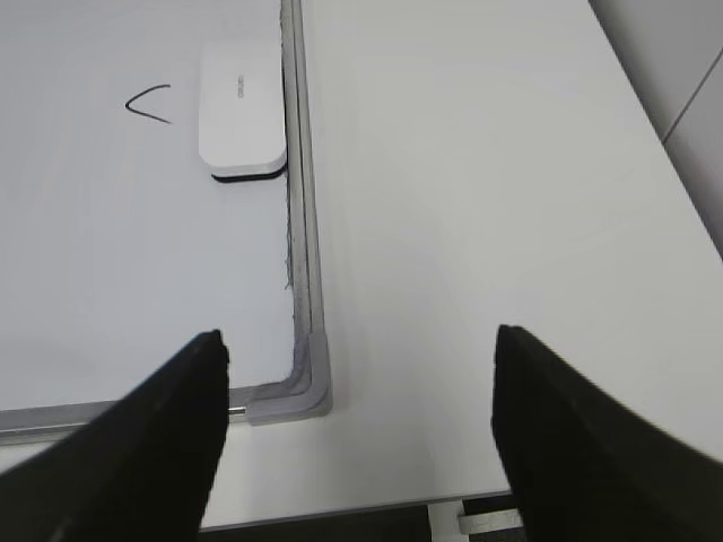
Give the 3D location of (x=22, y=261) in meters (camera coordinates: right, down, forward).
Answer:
(-0.224, 0.007, 0.365)

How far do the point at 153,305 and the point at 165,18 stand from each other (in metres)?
0.289

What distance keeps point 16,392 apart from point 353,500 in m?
0.200

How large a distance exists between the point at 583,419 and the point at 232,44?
0.460 meters

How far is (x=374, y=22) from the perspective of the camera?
1.652ft

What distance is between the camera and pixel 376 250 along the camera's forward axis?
376mm

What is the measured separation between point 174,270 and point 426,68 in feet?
0.877

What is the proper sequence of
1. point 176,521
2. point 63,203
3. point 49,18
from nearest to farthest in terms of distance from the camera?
point 176,521 → point 63,203 → point 49,18

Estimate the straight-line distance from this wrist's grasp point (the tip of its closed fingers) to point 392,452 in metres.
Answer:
0.205

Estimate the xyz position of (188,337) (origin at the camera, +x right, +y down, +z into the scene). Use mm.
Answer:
(-106, 52, 335)

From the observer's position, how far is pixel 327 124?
17.23 inches

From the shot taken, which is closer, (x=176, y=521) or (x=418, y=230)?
(x=176, y=521)

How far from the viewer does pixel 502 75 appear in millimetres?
466

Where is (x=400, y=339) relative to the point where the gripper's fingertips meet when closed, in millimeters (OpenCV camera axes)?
(24, 29, 220)

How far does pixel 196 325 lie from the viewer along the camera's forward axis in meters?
0.339

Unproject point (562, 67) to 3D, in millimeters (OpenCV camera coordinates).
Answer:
(167, -155, 471)

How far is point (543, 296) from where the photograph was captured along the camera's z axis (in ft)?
1.172

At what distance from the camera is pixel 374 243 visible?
0.379 meters

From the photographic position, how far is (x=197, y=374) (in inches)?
3.85

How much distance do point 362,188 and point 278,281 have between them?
0.322 feet

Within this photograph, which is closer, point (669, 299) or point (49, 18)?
point (669, 299)

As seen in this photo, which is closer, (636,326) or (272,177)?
(636,326)

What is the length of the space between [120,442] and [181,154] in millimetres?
365

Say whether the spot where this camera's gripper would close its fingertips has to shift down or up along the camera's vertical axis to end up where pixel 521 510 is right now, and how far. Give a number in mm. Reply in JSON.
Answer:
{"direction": "down", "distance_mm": 24}

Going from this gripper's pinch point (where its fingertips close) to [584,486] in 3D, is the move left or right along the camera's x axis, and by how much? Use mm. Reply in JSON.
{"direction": "right", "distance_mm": 32}

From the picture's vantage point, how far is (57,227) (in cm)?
38.0

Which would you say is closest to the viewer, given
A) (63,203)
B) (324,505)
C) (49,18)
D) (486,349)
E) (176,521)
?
(176,521)
